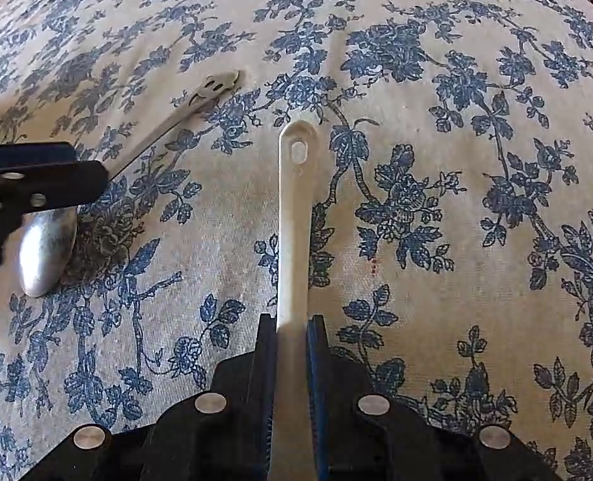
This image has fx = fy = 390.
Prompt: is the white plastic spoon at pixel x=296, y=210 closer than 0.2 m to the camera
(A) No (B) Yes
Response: B

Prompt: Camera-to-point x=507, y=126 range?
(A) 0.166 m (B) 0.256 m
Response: A

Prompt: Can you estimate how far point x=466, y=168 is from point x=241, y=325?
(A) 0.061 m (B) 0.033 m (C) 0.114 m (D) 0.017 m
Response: C

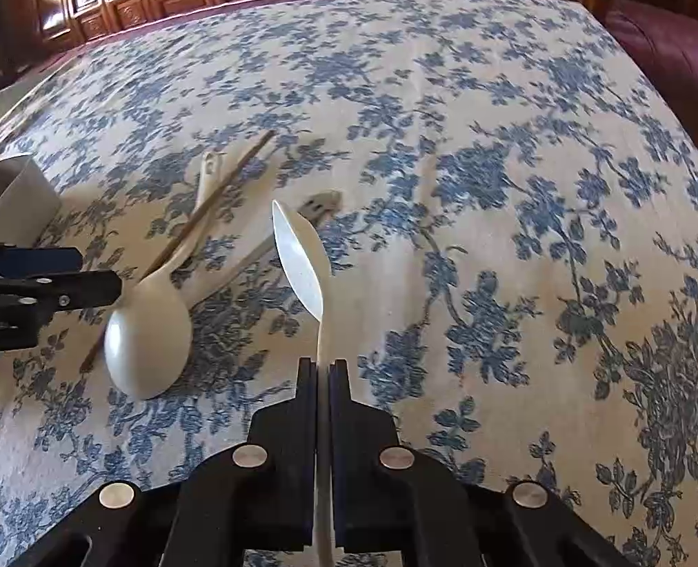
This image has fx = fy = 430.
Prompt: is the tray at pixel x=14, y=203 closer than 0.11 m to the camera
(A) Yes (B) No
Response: B

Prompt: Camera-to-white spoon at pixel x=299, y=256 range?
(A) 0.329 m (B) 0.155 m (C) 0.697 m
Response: B

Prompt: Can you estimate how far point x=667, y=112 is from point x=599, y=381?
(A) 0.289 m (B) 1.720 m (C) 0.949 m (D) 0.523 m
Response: A

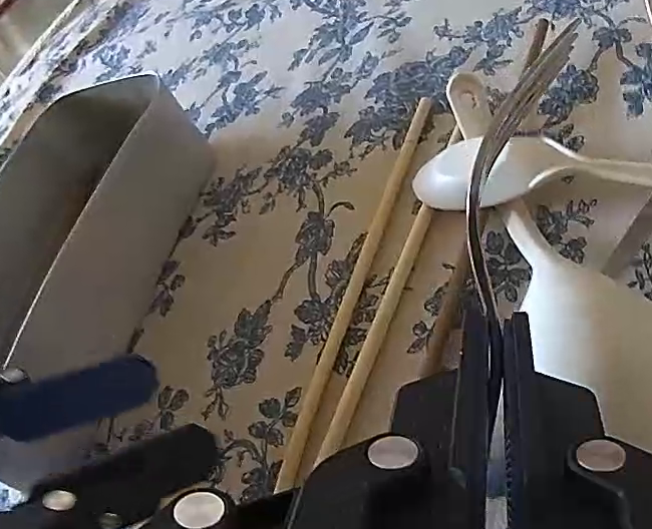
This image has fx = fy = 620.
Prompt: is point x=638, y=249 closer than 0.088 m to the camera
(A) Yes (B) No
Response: B

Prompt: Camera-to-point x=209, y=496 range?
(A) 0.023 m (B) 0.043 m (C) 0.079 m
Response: C

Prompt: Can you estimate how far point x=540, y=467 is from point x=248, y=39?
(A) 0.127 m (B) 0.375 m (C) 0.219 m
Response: B

